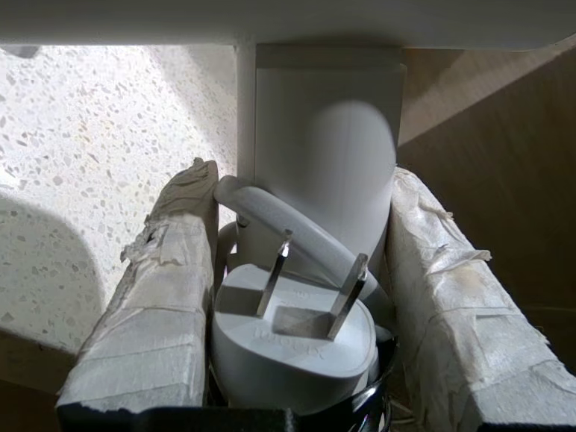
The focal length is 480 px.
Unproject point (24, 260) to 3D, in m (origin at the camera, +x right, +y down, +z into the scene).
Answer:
(-0.099, 0.017, 0.174)

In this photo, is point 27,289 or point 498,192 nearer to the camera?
point 27,289

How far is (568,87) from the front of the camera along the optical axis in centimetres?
47.0

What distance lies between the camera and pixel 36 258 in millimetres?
180

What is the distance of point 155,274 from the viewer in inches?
3.29

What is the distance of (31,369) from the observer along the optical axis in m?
0.179

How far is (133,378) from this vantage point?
64mm

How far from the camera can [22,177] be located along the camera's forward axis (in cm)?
18.9

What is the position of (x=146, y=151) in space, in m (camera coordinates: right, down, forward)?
(-0.082, -0.037, 0.274)

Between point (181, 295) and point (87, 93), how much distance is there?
8.29 inches

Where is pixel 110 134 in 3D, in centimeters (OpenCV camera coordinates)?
(-9.6, -4.4, 25.3)

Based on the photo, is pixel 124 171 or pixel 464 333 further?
pixel 124 171

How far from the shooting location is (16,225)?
0.178 m

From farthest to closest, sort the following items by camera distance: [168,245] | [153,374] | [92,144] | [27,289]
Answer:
[92,144] > [27,289] > [168,245] > [153,374]

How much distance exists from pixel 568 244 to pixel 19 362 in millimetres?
693

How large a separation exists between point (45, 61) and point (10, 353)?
146 millimetres

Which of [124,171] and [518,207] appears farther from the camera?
[518,207]

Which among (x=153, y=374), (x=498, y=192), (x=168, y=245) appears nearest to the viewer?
(x=153, y=374)

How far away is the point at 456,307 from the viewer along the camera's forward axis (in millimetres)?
81

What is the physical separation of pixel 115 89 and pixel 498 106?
1.214ft

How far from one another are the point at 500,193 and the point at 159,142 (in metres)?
0.437

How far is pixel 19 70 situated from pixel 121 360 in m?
0.201

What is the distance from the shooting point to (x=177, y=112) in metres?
0.327
